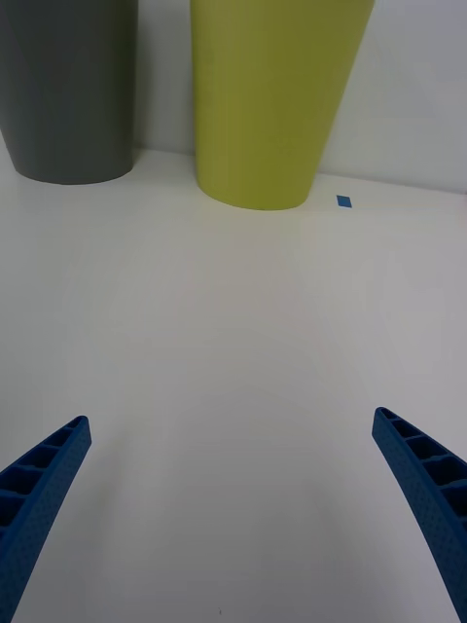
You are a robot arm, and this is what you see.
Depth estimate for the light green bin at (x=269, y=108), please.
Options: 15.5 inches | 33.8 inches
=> 15.5 inches
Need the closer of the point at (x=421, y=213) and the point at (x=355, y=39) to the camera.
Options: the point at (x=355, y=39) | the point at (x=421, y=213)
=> the point at (x=355, y=39)
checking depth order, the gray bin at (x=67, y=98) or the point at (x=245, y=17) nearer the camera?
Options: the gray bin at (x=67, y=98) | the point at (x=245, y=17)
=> the point at (x=245, y=17)
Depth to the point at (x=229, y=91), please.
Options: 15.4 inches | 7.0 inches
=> 15.4 inches
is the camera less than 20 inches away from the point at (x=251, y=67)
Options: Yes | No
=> Yes
